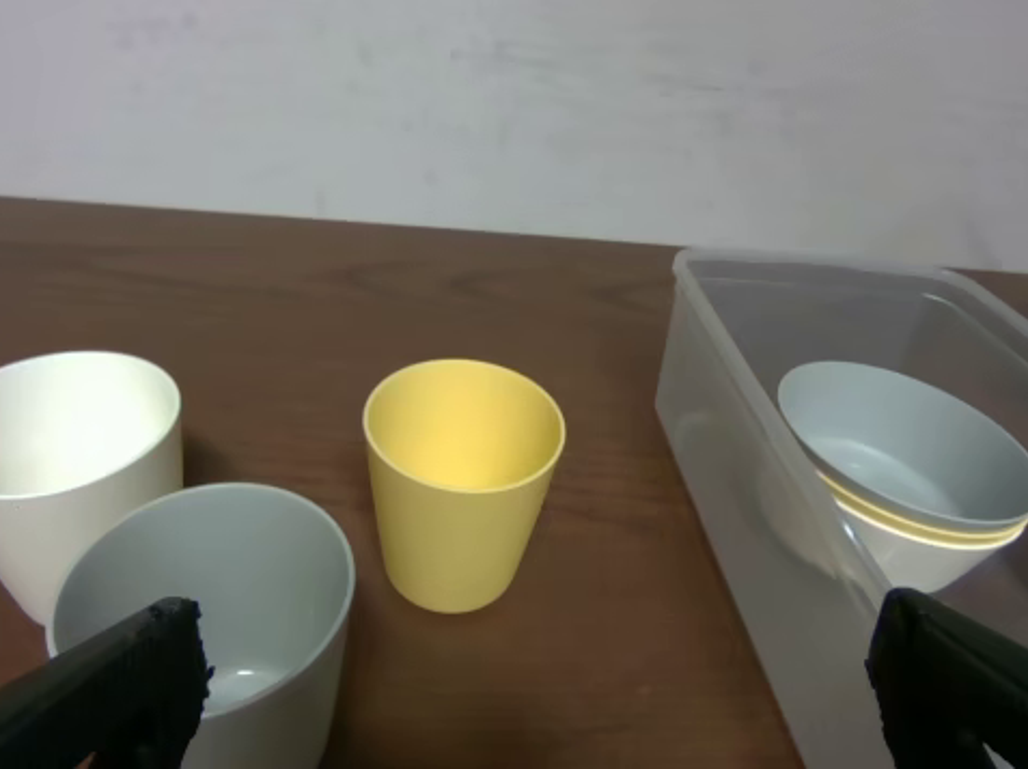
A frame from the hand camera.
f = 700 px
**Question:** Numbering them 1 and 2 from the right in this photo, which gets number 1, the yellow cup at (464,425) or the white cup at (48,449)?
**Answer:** The yellow cup

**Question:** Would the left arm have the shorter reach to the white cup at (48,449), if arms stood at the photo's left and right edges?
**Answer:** Yes

